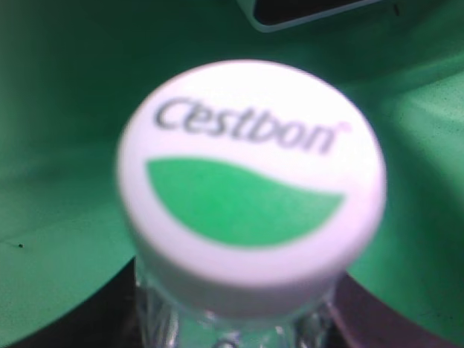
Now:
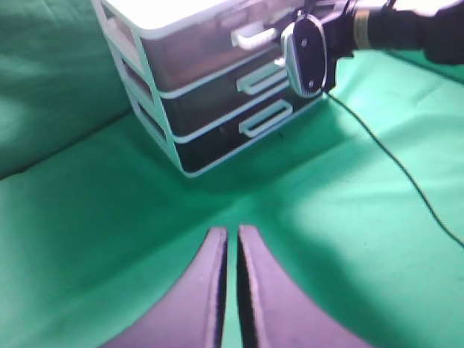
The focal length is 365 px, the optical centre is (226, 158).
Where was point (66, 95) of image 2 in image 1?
out of view
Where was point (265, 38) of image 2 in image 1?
out of view
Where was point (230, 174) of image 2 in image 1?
[315, 43]
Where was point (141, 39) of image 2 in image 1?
out of view
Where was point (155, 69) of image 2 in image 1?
out of view
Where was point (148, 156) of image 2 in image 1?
out of view
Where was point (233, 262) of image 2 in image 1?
moved
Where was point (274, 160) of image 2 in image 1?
[382, 43]
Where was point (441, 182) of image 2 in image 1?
out of view
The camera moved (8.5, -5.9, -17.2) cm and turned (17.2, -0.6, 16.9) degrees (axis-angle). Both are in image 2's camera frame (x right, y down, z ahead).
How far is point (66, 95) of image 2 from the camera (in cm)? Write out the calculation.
Match in image 1: out of view, so can't triangulate
Depth by eye ≈ 70.1 cm
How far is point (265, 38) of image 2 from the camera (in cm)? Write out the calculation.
Match in image 1: out of view, so can't triangulate
Depth by eye ≈ 50.9 cm
